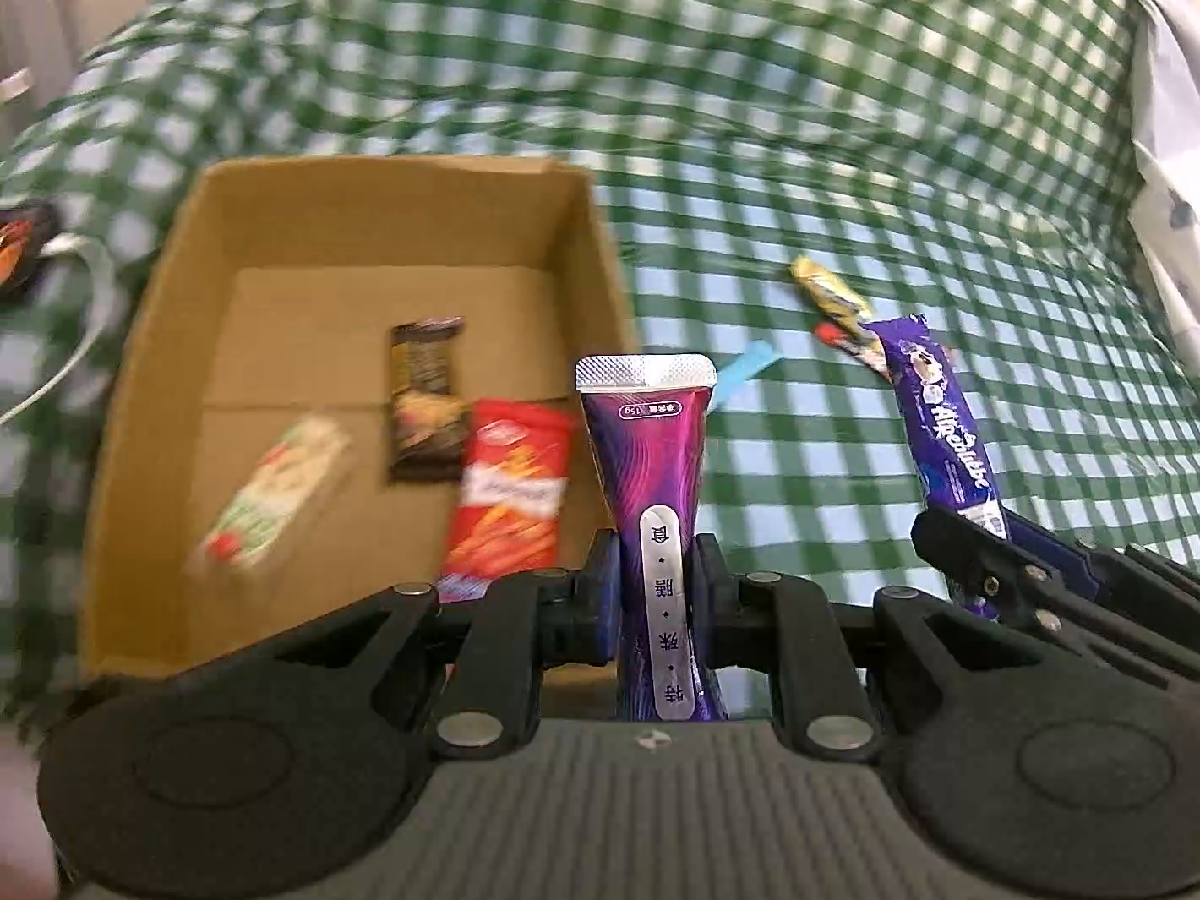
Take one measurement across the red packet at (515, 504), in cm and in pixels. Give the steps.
True span ≈ 5.9 cm
Opposite edges: (459, 498), (559, 510)
Apparent span = sqrt((559 - 459)^2 + (510 - 498)^2) = 101 px
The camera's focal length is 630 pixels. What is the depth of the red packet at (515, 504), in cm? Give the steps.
Depth = focal length * true span / apparent span = 630 * 5.9 / 101 = 36.8 cm
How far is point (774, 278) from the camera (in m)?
0.595
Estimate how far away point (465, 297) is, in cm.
45.9
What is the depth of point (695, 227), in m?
0.610
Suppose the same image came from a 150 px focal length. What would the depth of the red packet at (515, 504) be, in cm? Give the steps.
Depth = focal length * true span / apparent span = 150 * 5.9 / 101 = 8.8 cm
